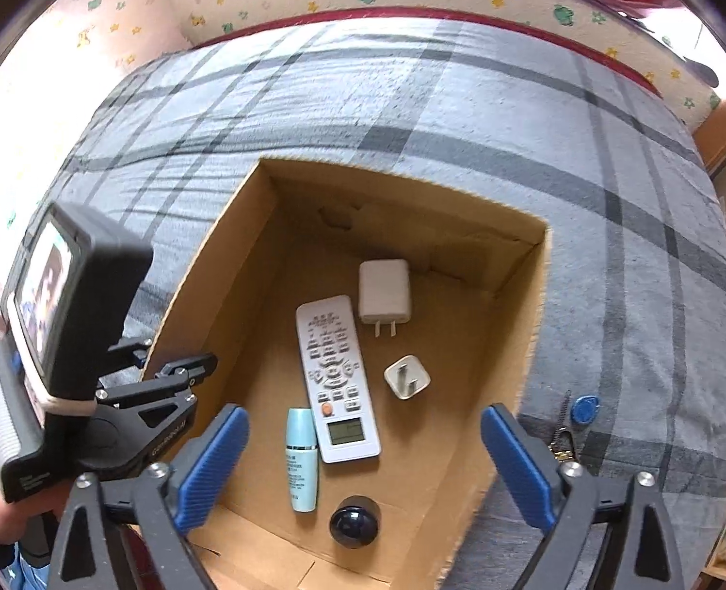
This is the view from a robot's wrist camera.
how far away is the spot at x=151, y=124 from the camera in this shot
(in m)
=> 0.551 m
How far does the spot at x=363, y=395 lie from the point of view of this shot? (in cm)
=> 22.3 cm
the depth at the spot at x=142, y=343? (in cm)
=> 16.2 cm
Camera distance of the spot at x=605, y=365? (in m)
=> 0.210 m
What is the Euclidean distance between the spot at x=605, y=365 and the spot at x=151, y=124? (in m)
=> 1.009 m
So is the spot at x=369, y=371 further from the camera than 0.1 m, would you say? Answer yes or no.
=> yes
